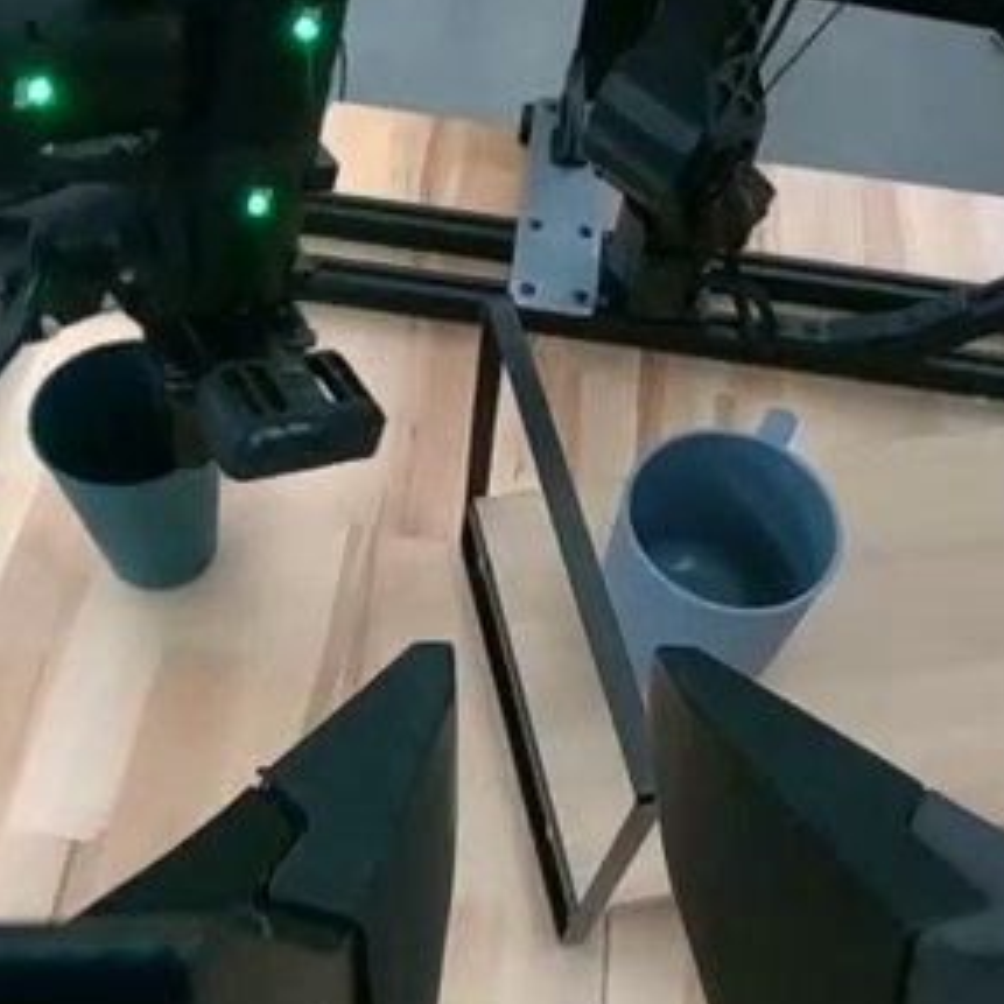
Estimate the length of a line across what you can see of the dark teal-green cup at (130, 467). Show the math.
True size ≈ 11.8 cm
Opposite edges: (68, 360), (194, 578)
Apparent size = √((194 - 68)² + (578 - 360)²) = 252 px
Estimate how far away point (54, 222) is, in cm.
33.2
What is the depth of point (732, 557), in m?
0.50
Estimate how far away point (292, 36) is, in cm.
31.8
